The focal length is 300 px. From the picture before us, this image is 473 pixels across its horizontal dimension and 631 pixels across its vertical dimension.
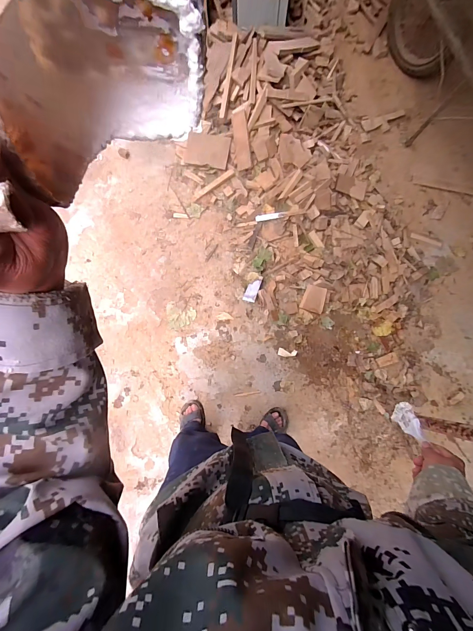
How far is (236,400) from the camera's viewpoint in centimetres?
137.9

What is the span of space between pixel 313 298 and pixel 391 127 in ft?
3.27

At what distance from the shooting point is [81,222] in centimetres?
158.4

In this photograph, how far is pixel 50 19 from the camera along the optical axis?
24.3cm

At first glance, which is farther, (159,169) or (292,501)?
(159,169)

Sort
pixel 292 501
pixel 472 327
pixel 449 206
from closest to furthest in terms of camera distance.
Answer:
1. pixel 292 501
2. pixel 472 327
3. pixel 449 206

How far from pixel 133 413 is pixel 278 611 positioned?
4.368 ft

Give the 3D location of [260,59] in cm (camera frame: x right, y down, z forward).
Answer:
(11.3, -122.8, 147.6)

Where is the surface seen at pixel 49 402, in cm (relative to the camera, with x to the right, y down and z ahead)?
(-16.0, 7.5, 24.6)

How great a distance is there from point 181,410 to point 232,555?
48.03 inches

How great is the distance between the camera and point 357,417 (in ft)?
4.38

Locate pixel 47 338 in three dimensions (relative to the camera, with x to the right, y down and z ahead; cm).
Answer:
(-14.6, 1.8, 22.3)

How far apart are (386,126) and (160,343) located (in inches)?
63.04

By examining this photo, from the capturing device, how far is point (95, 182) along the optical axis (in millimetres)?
1632

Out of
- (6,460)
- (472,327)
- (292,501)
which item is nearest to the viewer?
(6,460)

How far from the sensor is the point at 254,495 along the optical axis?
1.218 feet

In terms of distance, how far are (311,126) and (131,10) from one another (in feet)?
5.14

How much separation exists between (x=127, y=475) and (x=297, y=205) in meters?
1.50

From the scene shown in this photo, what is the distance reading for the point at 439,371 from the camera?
4.365ft

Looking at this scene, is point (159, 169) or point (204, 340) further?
point (159, 169)

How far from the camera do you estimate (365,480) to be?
1.26 meters

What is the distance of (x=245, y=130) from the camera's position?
1.53m
